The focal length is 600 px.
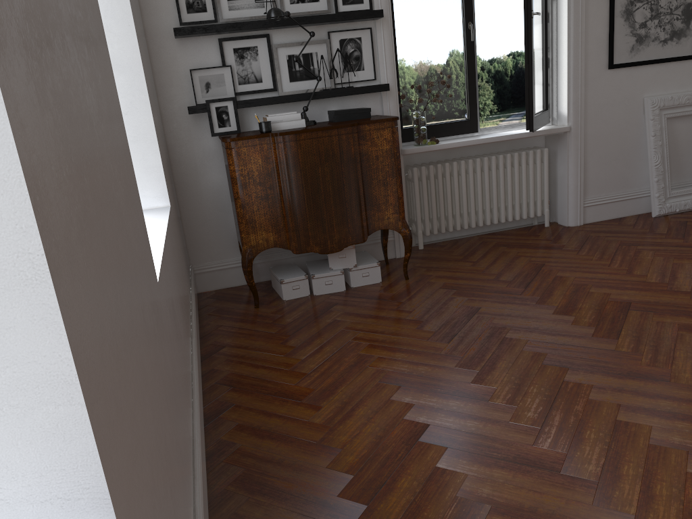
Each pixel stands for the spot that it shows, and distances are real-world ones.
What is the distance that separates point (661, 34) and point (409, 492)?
4.84 m

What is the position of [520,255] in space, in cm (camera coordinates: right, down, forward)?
(140, -13, 481)

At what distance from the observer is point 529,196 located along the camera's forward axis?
5511 mm

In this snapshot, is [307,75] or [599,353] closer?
[599,353]

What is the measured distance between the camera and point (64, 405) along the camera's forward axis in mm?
812

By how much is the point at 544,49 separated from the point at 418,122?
1.33m

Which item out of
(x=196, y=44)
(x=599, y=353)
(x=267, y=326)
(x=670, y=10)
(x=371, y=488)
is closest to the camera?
(x=371, y=488)

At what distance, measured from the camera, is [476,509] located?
82.4 inches

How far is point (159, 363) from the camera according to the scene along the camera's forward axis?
171 cm

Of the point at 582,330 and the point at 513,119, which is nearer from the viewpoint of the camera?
the point at 582,330

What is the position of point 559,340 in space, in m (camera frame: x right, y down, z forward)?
(1.17, 0.37, 3.28)

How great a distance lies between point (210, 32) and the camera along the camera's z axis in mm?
4165

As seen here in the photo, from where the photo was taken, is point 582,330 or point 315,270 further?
point 315,270

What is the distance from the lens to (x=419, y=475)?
2.30 m

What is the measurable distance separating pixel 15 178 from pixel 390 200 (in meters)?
3.69

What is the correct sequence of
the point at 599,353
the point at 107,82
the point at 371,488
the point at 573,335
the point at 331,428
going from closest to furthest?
1. the point at 107,82
2. the point at 371,488
3. the point at 331,428
4. the point at 599,353
5. the point at 573,335

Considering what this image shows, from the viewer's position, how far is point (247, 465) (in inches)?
98.0

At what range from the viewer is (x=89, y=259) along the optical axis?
1.02 metres

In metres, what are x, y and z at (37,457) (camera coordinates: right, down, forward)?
(-0.42, 0.25, 0.82)

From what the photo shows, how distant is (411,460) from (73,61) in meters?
1.86

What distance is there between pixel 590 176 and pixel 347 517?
432 cm

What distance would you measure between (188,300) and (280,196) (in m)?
0.95

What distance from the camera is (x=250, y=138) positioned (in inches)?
156
